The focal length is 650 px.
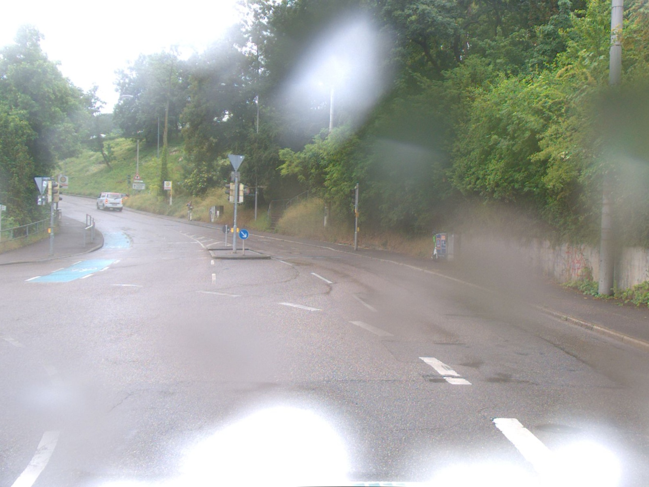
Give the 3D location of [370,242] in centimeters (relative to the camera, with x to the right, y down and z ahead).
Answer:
(256, -3, 3624)

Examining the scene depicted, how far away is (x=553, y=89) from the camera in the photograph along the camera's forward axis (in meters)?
16.9

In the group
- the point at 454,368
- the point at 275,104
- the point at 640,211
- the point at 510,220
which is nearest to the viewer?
the point at 454,368

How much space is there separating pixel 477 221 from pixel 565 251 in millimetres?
6595

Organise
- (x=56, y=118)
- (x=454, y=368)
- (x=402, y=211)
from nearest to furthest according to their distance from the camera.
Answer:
(x=454, y=368), (x=402, y=211), (x=56, y=118)

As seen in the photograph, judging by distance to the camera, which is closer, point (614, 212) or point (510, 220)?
point (614, 212)

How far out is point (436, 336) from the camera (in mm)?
10007

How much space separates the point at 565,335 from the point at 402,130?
1774 centimetres

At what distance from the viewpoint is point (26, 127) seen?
115ft

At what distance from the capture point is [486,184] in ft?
66.6

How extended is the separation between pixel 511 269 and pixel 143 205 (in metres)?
61.7

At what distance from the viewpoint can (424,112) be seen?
26885 mm

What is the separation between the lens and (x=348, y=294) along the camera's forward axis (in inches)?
624

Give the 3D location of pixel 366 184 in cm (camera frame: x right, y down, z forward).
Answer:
(230, -303, 3530)

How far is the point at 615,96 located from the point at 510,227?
8.75 meters

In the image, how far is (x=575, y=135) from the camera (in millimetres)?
16174

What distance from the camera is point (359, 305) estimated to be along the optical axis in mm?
13552

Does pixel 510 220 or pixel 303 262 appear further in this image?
pixel 303 262

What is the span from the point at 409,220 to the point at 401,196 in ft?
6.04

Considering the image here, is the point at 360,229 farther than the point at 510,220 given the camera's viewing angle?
Yes

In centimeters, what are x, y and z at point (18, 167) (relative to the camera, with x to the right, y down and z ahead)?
(-1530, -363, 3335)

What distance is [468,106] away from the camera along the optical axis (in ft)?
81.3

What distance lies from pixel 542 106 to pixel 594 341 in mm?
9934
